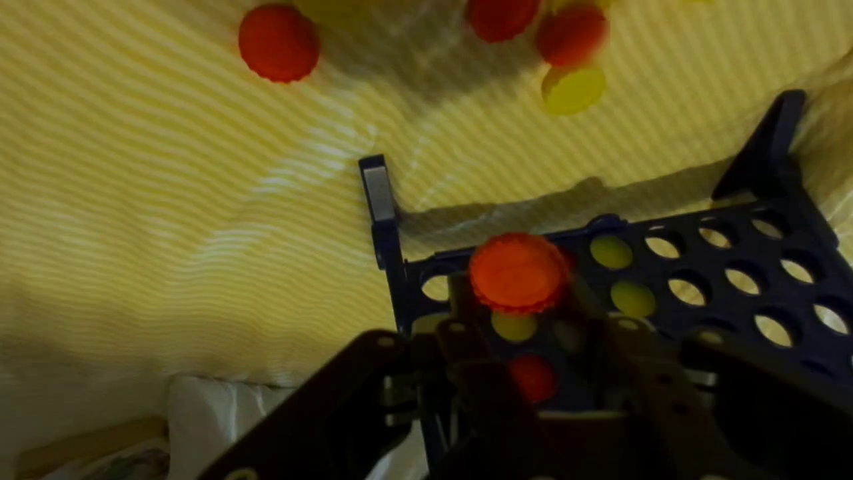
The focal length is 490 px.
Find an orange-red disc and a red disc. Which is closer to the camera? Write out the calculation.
Orange-red disc: at (516, 269), depth ≈ 15.6 cm
Red disc: at (280, 44), depth ≈ 20.1 cm
Compare the depths: 15.6 < 20.1
Closer to the camera: orange-red disc
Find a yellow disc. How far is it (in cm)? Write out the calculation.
Pixel: (573, 87)
Edges: (542, 91), (604, 90)
Size in the image = √((604 − 542)² + (91 − 90)²) = 62 px
True size ≈ 3.3 cm
Distance = focal length × true size ÷ size in the image = 490 × 3.3 ÷ 62 = 26.1 cm
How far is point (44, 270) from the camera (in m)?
0.280
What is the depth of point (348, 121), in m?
0.243
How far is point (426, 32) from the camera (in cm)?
21.3
